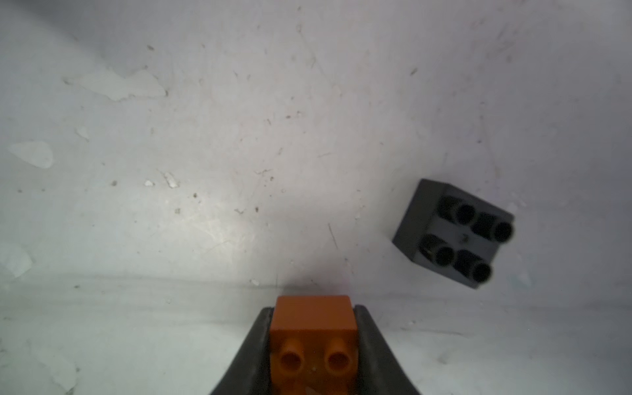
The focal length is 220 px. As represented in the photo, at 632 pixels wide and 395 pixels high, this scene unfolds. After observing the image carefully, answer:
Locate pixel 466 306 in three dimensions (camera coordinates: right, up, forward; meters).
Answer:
(0.079, -0.054, 0.113)

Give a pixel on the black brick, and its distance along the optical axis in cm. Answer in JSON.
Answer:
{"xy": [451, 232], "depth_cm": 8.5}

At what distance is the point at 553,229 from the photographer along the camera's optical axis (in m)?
0.109

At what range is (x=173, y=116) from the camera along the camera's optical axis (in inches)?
3.64

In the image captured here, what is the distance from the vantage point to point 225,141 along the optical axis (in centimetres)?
9.5

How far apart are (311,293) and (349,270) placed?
0.83 inches

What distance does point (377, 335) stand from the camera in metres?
0.075

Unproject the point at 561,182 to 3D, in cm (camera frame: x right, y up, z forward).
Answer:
(11.8, 0.5, 10.5)

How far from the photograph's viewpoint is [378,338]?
0.074 metres

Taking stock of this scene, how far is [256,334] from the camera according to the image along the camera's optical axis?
7.6 centimetres

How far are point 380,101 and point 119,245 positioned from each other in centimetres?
12.9

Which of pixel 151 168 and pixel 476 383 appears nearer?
pixel 151 168

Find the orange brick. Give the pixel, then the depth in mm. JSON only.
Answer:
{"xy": [313, 328], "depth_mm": 77}

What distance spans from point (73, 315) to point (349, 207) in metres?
0.137

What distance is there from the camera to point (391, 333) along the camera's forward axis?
11.3 centimetres

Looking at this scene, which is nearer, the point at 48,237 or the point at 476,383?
the point at 48,237

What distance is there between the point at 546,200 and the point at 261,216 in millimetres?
136

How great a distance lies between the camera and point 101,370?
108 millimetres
